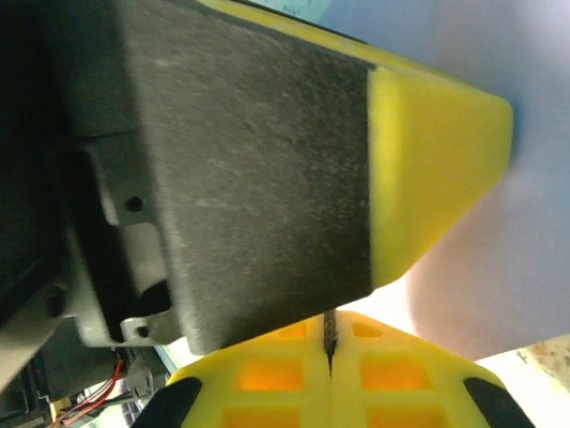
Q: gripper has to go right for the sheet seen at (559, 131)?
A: Yes
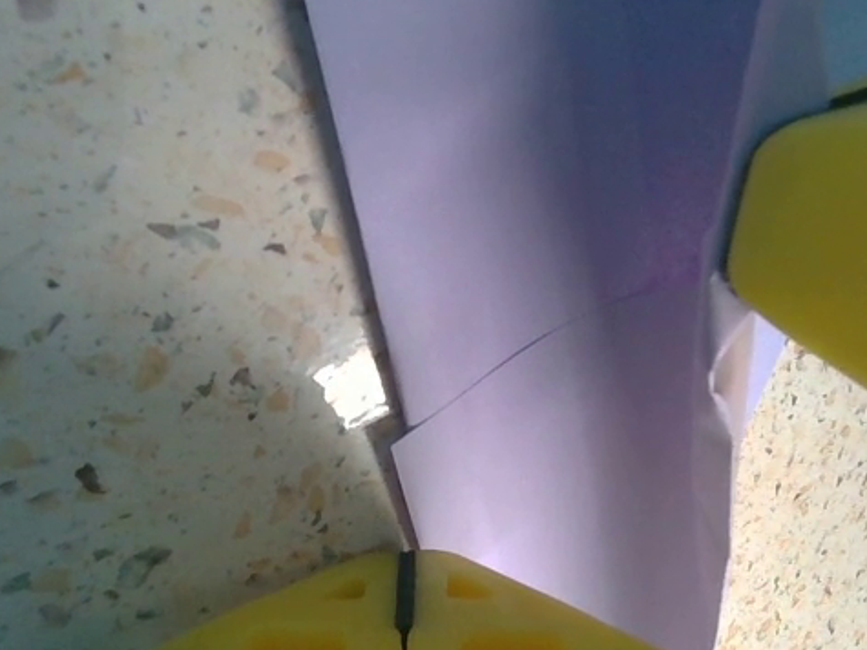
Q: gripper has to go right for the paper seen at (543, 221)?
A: Yes
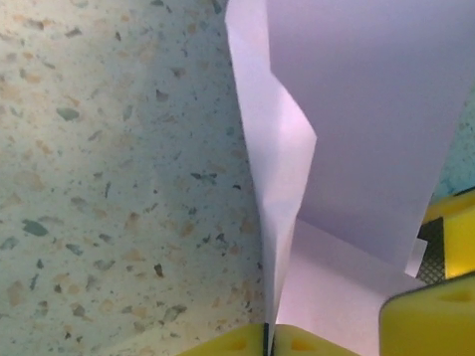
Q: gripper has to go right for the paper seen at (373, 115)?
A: Yes
